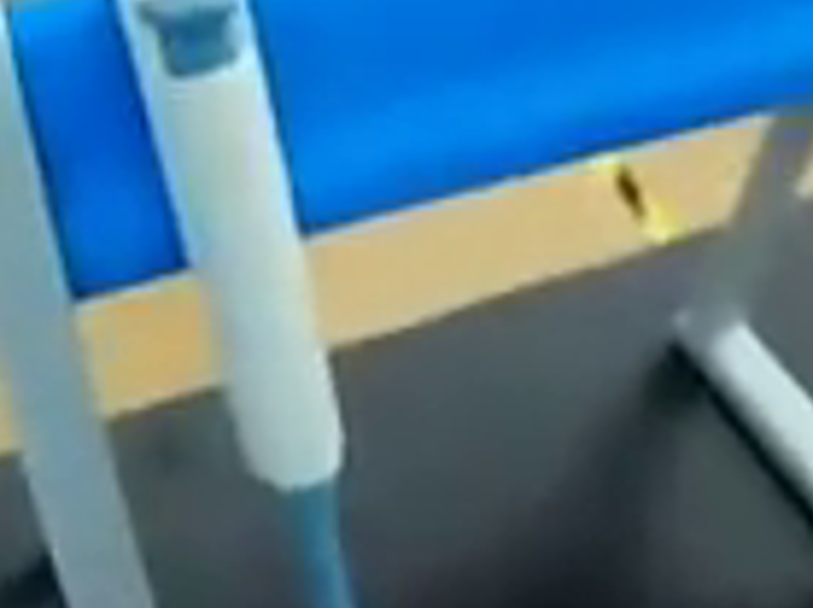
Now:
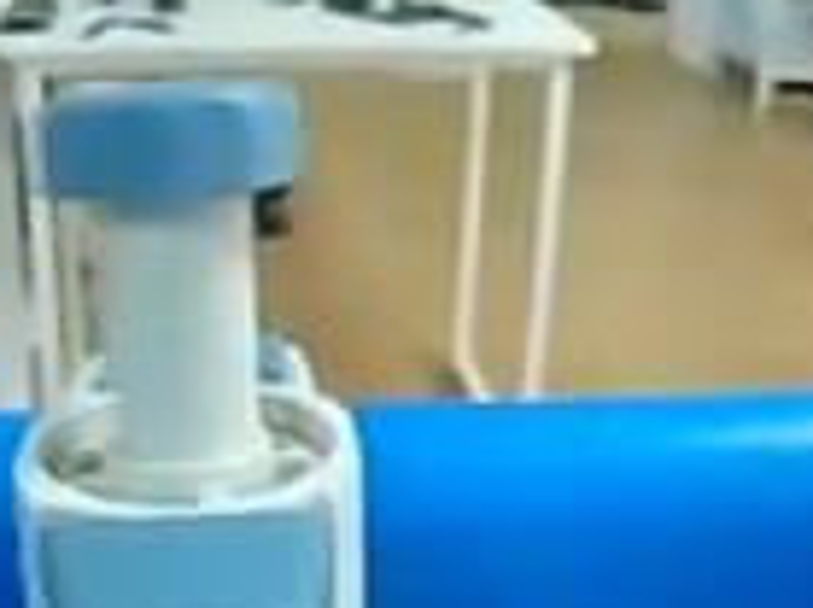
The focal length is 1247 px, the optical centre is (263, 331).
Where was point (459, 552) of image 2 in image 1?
[271, 3]
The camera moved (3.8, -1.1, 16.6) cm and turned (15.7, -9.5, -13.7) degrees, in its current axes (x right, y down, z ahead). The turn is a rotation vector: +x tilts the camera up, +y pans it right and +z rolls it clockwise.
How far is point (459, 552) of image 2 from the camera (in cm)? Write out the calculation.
In image 1: (271, 3)
Lens distortion: too large to triangulate
Estimated depth ≈ 11.1 cm
